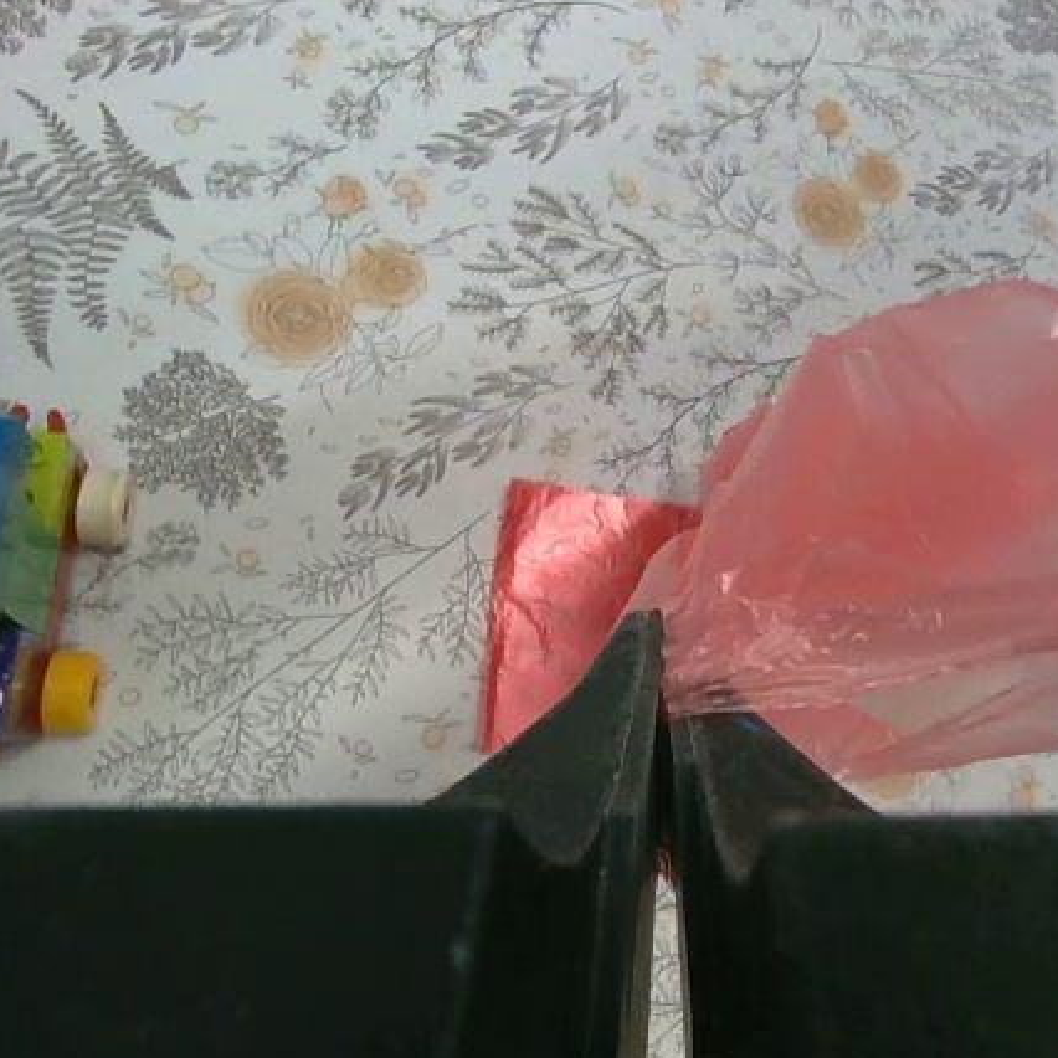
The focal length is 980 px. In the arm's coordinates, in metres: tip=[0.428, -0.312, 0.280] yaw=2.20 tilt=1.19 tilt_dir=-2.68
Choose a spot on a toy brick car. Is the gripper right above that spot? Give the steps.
Toy brick car: pixel (1, 500)
Where the gripper would land: (430, 738)
Gap right in the image ≈ -0.127 m
Gap up in the image ≈ 0.049 m
Image right, in the arm's axes = (cos(yaw), sin(yaw)) = (cos(2.20), sin(2.20)) = (-0.589, 0.808)
Image up, in the arm's axes = (-sin(yaw), cos(yaw)) = (-0.808, -0.589)
Move = gap right · image right + gap up · image up = -0.127 · (-0.589, 0.808) + 0.049 · (-0.808, -0.589) = (0.035, -0.131) m
Target = tip + move = (0.428, -0.312) + (0.035, -0.131) = (0.463, -0.443) m
Distance to move = √(0.035² + (-0.131)²) = 0.136 m
Lined up (within 0.02 m)? 0.136 ≥ 0.02, so no
